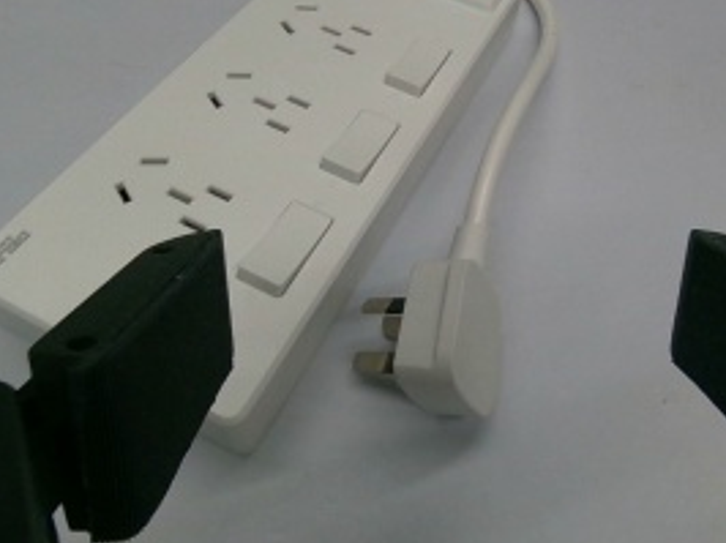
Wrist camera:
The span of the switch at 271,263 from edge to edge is 13 millimeters.
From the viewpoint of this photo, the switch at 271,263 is 160 millimeters away.
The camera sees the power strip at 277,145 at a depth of 184 millimeters.
